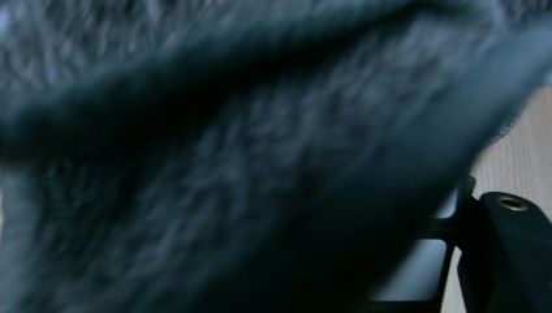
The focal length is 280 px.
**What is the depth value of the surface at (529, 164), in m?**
0.140 meters

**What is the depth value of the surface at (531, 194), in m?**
0.134 meters

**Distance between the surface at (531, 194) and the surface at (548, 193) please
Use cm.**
0.7 centimeters

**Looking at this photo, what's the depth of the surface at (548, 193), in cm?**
13.4 centimeters

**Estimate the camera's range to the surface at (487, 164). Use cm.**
14.3 centimeters

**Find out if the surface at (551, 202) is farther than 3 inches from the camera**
Yes

